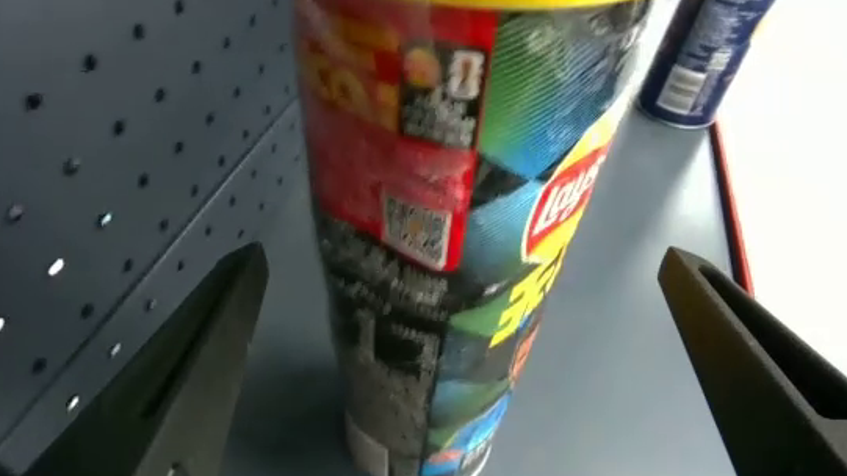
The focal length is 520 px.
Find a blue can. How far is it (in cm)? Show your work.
Location: (719, 49)
Endpoints: (668, 32), (737, 68)
Size in pixels = sqrt((737 - 668)^2 + (68 - 32)^2) = 78 px
Real size: about 5.9 cm
Depth = focal length * real size / size in pixels = 520 * 5.9 / 78 = 39.3 cm
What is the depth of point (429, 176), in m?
0.094
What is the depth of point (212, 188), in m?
0.278
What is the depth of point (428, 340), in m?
0.131
